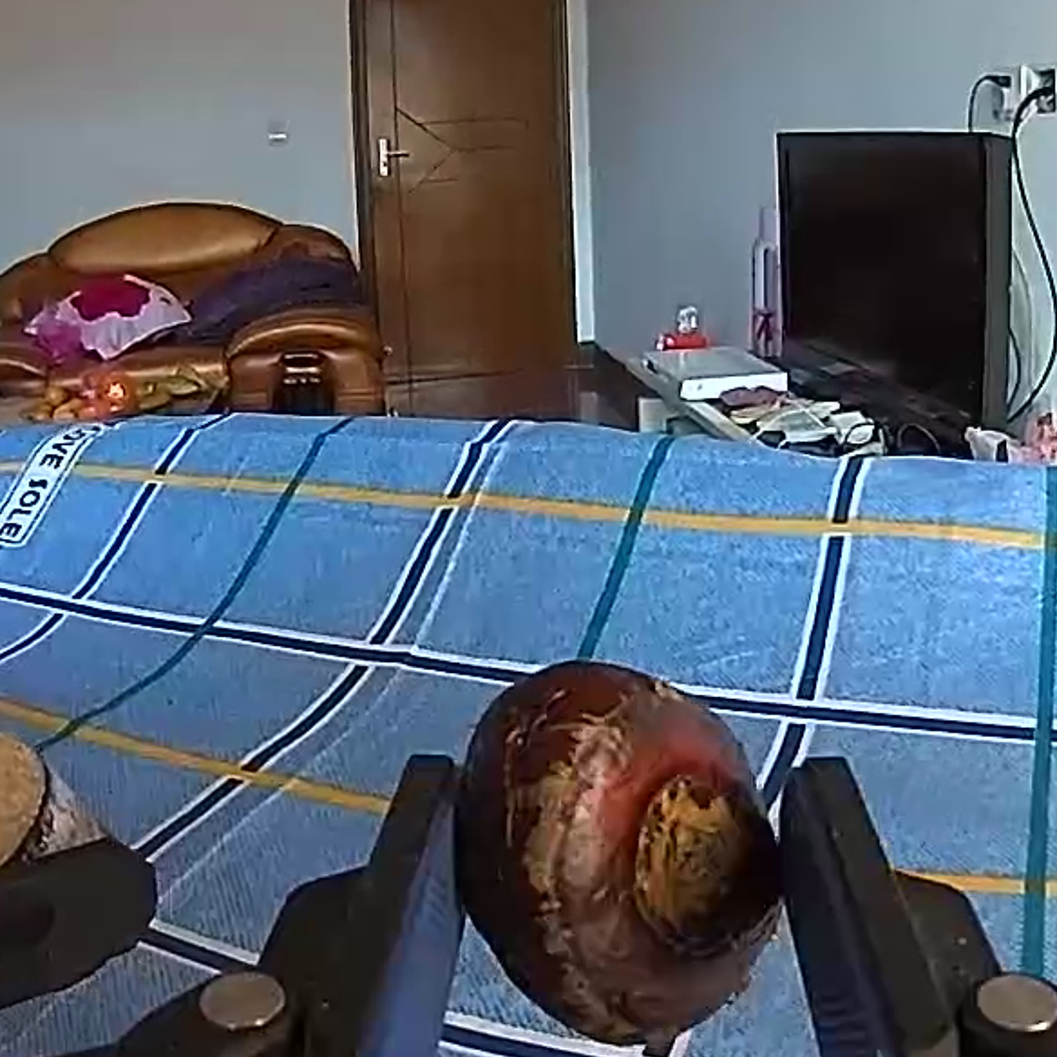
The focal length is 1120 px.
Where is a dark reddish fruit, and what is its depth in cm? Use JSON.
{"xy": [614, 858], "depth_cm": 10.4}
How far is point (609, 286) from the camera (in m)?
4.337
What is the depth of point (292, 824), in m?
0.300
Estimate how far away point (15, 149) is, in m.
3.746
